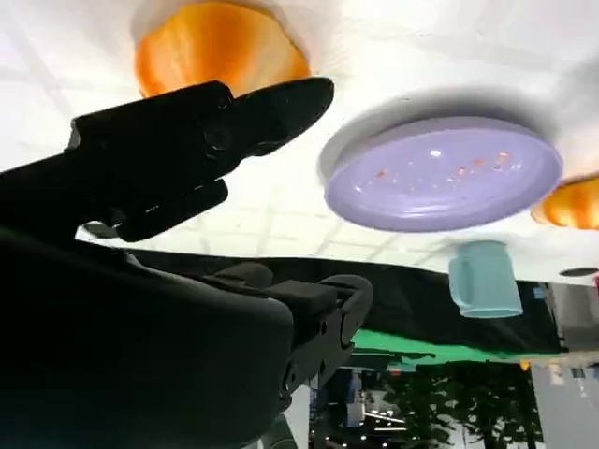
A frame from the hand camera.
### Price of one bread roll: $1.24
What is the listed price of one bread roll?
$1.24

### How far away does the surface at (238, 64) sit from the point where this was shot?
approximately 19.8 centimetres

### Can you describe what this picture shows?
A black robot gripper reaches over a white surface with a purple plate, a light blue-green mug and pieces of golden-brown bread.

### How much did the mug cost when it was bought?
Can't tell from the photo.

### So is the plate seen at (440, 174) further from the camera than 80 centimetres, would you say? (Y/N)
N

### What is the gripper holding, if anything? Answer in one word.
Nothing

### Which sits closer to the camera, the bread seen at (218, 47) or the surface at (347, 158), in this frame?
the bread seen at (218, 47)

